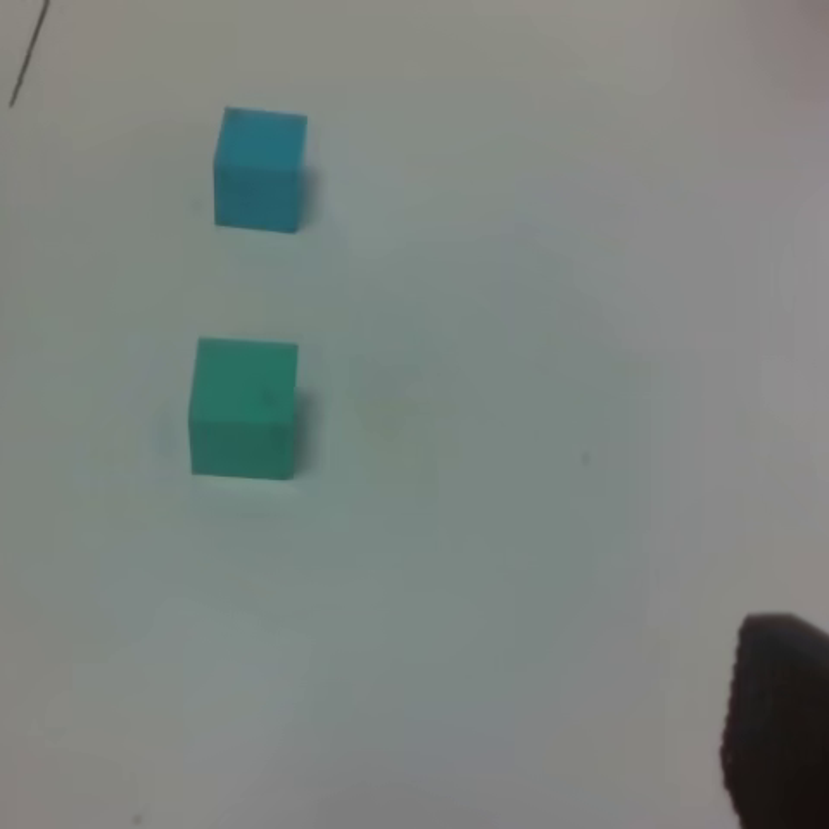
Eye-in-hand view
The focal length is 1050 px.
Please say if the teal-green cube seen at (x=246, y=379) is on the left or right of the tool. Pretty sure it's left.
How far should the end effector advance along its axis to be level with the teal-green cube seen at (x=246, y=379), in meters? I'd say 0.280 m.
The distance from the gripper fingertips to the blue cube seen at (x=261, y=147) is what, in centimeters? The gap is 40.0 cm.
